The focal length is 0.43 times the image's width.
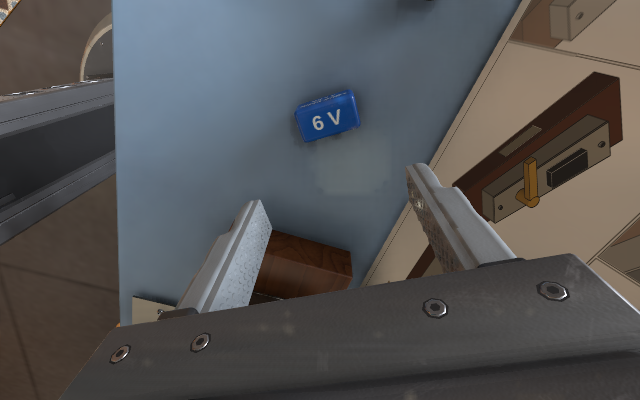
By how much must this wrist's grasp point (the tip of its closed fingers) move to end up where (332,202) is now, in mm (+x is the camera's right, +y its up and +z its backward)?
(6, -3, -157)

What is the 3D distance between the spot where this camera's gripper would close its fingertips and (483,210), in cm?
15.1

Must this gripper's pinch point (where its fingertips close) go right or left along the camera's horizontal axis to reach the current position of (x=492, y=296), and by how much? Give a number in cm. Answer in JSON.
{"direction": "right", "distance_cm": 2.5}

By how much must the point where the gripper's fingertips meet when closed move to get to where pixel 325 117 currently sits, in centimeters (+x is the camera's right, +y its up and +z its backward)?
(-0.3, 6.8, -8.4)

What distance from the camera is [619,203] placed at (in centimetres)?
17.0

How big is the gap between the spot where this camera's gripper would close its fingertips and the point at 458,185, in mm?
153

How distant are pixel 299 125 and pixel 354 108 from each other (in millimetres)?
47

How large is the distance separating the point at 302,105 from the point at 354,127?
49 mm

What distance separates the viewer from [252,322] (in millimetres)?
64

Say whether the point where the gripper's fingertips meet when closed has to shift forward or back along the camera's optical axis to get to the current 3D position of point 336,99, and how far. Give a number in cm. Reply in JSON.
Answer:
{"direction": "forward", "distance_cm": 7.8}

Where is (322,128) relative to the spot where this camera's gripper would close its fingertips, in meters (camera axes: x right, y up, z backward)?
(-0.005, 0.060, -0.088)

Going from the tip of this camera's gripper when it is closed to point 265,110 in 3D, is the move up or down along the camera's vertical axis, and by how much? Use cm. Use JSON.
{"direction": "up", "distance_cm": 8.2}

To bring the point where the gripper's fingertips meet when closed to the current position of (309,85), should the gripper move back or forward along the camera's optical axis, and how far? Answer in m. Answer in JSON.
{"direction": "forward", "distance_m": 0.099}

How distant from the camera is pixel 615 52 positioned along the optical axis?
0.562 feet

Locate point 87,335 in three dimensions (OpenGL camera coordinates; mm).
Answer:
(-1471, -858, -1816)

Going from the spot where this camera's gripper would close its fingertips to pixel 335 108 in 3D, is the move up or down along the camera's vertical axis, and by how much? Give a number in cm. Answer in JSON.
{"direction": "up", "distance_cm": 7.4}

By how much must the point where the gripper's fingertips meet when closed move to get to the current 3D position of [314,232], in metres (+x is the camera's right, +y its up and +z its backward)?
(-0.014, -0.038, -0.177)

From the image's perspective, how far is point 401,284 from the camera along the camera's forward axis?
0.063 metres

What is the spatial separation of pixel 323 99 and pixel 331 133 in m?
0.029

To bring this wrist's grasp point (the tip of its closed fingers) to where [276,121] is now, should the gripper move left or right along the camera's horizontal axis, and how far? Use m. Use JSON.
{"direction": "left", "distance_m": 0.048}
